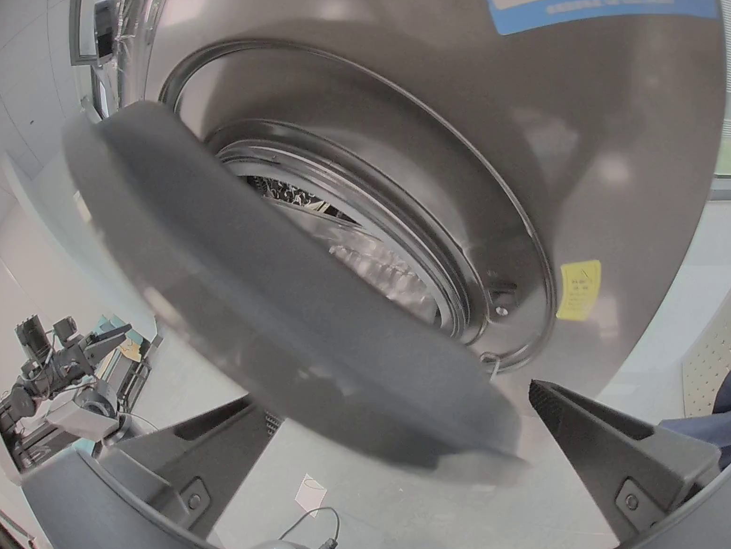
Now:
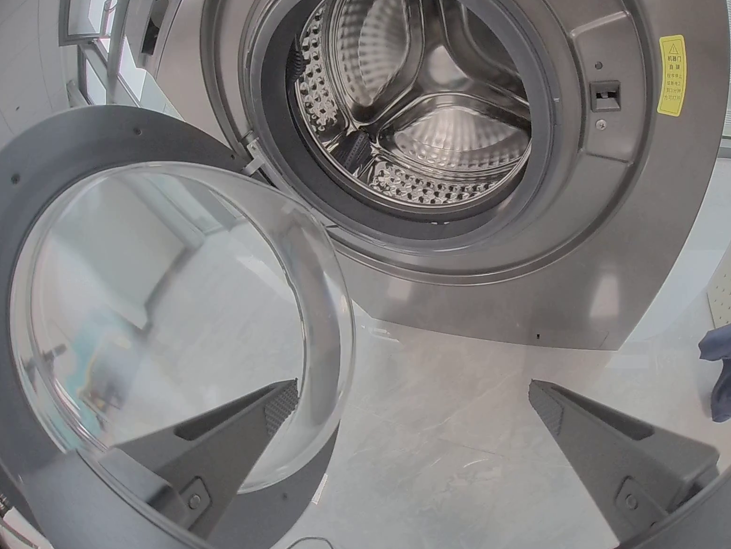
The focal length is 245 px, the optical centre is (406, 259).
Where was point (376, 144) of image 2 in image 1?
hidden
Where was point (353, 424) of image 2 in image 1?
[335, 459]
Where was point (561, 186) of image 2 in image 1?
[475, 336]
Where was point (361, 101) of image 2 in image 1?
hidden
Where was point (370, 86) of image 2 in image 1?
hidden
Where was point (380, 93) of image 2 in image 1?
hidden
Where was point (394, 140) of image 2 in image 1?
hidden
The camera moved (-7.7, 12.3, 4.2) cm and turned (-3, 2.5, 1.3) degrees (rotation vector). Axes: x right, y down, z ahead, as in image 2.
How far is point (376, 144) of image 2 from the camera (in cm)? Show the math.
In image 1: hidden, so can't triangulate
Depth by eye ≈ 54.3 cm
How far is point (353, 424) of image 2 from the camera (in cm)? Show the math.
In image 1: (335, 459)
Lens distortion: too large to triangulate
Depth by eye ≈ 51.2 cm
